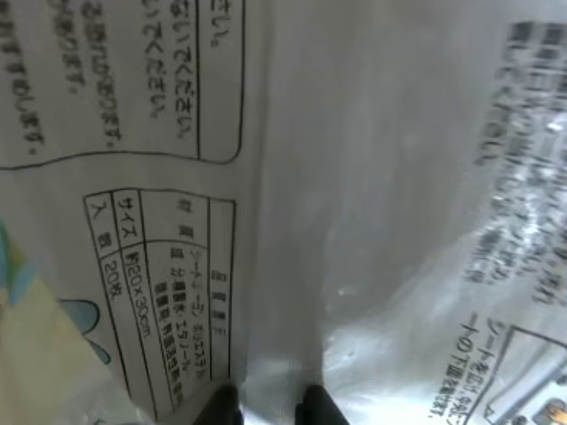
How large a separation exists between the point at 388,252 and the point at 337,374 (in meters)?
0.03

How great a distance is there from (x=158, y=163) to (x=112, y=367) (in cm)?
4.4

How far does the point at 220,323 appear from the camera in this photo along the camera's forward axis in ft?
0.33

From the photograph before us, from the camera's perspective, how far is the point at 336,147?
0.10 m

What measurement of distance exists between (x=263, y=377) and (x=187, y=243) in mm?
31

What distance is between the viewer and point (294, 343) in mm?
101

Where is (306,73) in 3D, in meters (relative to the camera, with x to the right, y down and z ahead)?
(0.004, -0.025, 0.093)

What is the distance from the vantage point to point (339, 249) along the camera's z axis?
3.97 inches

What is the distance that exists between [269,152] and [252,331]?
36 mm

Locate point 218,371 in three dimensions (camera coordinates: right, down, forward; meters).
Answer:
(-0.013, 0.032, 0.100)

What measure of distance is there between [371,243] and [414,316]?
1.8cm

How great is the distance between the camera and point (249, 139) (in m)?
0.10

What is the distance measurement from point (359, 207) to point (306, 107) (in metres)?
0.02

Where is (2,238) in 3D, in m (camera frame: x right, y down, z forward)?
(-0.056, 0.005, 0.096)

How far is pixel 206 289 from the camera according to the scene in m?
0.10

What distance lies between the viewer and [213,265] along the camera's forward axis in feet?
0.32

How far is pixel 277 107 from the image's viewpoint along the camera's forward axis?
0.09 m

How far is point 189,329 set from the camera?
9.9 cm
